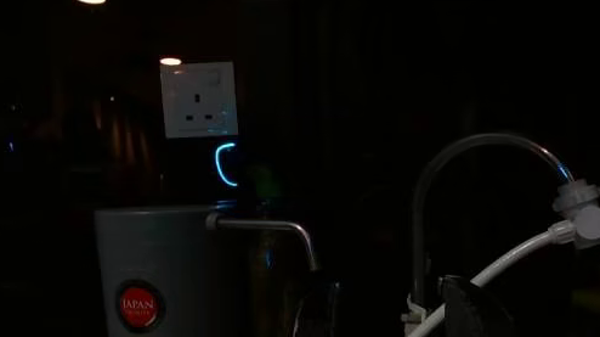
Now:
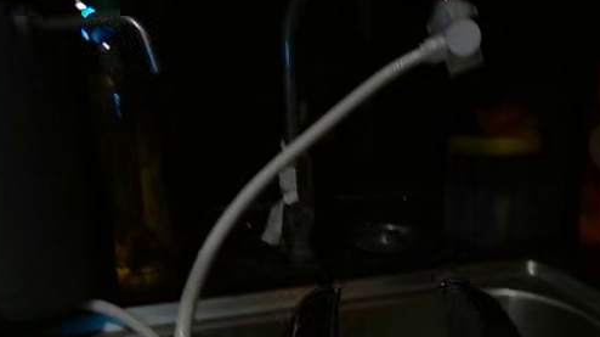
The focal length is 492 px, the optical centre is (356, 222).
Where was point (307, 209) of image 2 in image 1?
out of view
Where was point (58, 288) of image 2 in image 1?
out of view
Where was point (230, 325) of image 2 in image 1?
out of view
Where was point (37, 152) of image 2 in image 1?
[207, 321]
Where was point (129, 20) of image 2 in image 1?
[295, 226]
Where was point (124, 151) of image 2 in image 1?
[272, 311]
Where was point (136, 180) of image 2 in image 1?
out of view
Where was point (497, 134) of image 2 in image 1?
out of view
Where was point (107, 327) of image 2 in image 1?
out of view
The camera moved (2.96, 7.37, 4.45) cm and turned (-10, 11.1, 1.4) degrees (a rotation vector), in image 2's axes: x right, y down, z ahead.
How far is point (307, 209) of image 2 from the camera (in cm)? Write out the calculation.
In image 1: out of view, so can't triangulate
Depth ≈ 49.9 cm
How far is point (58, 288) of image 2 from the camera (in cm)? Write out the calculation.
In image 1: out of view, so can't triangulate
Depth ≈ 42.0 cm
